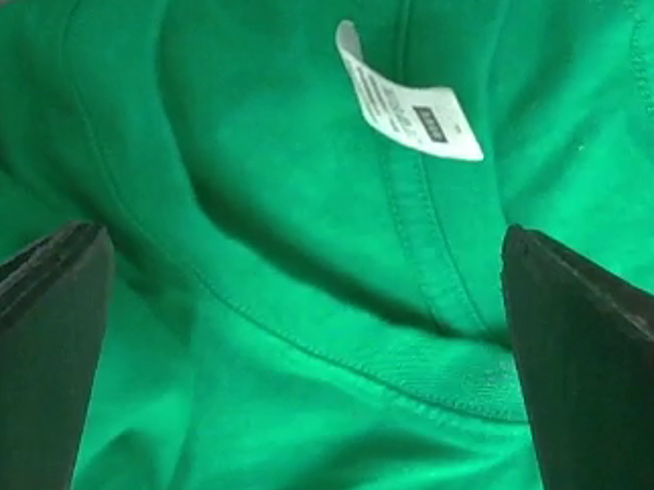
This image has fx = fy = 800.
Distance from the claw tips to the bright green t-shirt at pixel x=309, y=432 is estimated at 8.4 centimeters.
